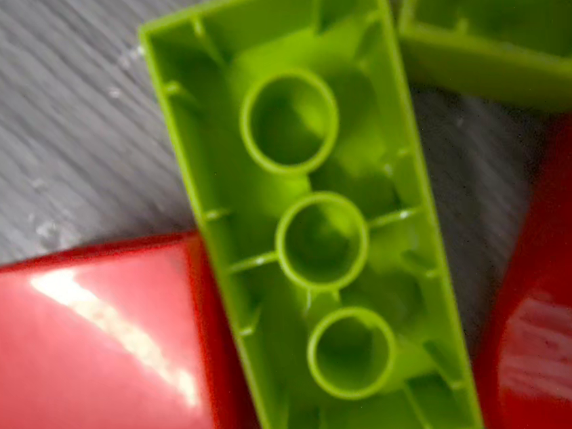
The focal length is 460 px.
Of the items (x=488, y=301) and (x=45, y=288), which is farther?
(x=488, y=301)

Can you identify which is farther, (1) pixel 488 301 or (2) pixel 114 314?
(1) pixel 488 301

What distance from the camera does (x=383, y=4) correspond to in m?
0.060

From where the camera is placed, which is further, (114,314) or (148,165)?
(148,165)

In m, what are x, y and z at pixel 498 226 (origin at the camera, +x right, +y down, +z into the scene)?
(0.040, 0.003, 0.084)

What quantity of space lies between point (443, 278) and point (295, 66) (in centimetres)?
4.0

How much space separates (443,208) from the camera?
0.275ft

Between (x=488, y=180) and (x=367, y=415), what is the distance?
1.78 inches

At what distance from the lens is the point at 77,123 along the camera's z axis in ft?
0.283

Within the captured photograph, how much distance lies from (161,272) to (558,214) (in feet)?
0.198

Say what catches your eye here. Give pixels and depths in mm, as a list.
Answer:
- upturned green brick (311,214): 69 mm

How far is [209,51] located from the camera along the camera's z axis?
70mm

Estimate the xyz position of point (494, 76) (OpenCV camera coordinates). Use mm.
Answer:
(30, -18, 67)

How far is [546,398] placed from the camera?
0.071 metres

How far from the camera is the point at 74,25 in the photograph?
85 mm

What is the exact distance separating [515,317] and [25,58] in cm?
9.4

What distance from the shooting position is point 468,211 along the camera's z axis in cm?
8.4

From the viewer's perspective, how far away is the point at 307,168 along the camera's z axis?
0.063 meters
